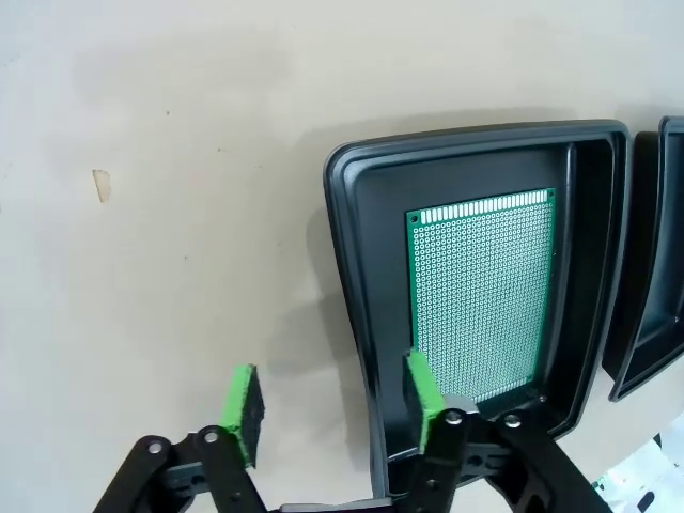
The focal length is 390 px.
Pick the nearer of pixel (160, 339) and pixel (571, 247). pixel (160, 339)
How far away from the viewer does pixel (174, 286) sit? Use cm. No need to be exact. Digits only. 14
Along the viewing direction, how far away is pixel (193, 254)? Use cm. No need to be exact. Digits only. 14
